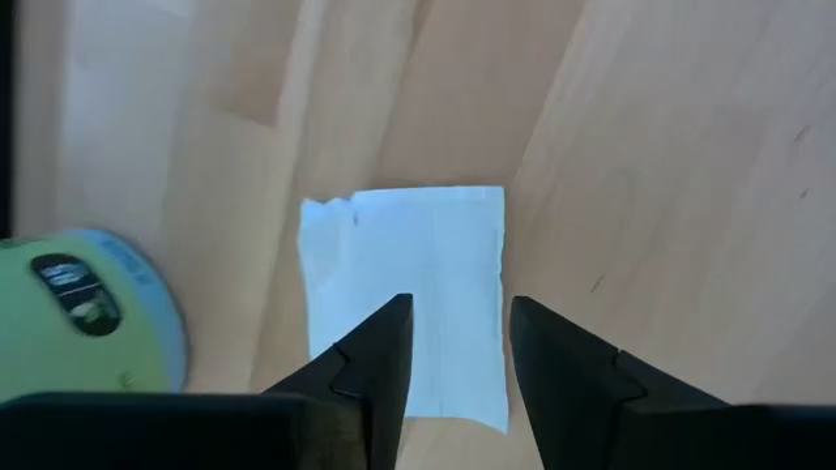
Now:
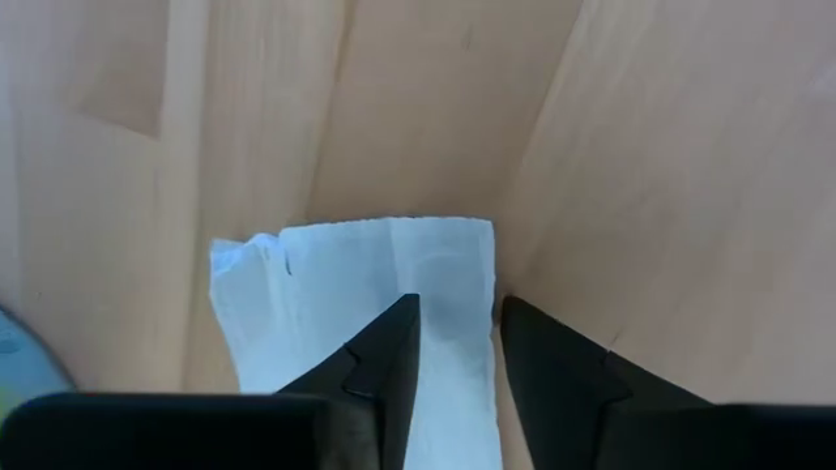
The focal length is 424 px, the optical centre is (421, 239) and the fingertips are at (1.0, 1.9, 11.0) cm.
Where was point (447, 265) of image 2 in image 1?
[470, 220]
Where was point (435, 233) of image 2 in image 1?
[462, 199]
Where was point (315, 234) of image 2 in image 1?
[376, 197]
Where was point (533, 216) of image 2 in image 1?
[533, 184]
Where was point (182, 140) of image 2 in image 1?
[289, 129]
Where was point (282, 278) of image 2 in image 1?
[350, 230]
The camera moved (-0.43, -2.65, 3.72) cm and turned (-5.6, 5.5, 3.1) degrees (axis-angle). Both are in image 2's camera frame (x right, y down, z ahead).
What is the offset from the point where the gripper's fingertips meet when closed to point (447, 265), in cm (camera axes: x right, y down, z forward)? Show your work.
Match in image 1: (470, 220)
Lens distortion: small
With the camera's turn undone = (470, 220) rotated by (5.6, -5.5, -3.1) degrees = (427, 177)
Parallax in y = 177 - 265 = -88 px
Pixels from centre = 177 - 239 = -62 px
Depth = (focal length * move down - pixels from centre * move ahead) / parallax = (424 * (-2.65) - (-62) * 3.72) / (-88) = (-1123.6 - (-230.64)) / (-88) = -892.96 / (-88) = 10.1 cm
Right of the camera = (x - centre x) * depth / focal length = (447 - 421) * 10.1 / 424 = 0.6 cm
Down from the camera = (y - centre y) * depth / focal length = (265 - 239) * 10.1 / 424 = 0.6 cm
Offset = (right, down, depth) - fingertips = (0.6, 0.6, 10.1) - (1.0, 1.9, 11.0) = (-0.4, -1.3, -0.9) cm
Would closing now pinch that exact spot? maybe
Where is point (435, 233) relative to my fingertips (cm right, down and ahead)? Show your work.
Match in image 1: (462, 199)
Lens distortion: small
With the camera's turn undone = (462, 199) rotated by (5.6, -5.5, -3.1) degrees = (418, 156)
Parallax in y = 156 - 233 = -77 px
Pixels from centre = 156 - 239 = -83 px
Depth = (focal length * move down - pixels from centre * move ahead) / parallax = (424 * (-2.65) - (-83) * 3.72) / (-77) = (-1123.6 - (-308.76)) / (-77) = -814.84 / (-77) = 10.6 cm
Right of the camera = (x - centre x) * depth / focal length = (435 - 421) * 10.6 / 424 = 0.4 cm
Down from the camera = (y - centre y) * depth / focal length = (233 - 239) * 10.6 / 424 = -0.1 cm
Offset = (right, down, depth) - fingertips = (0.4, -0.1, 10.6) - (1.0, 1.9, 11.0) = (-0.6, -2.0, -0.4) cm
Would closing now pinch that exact spot? no
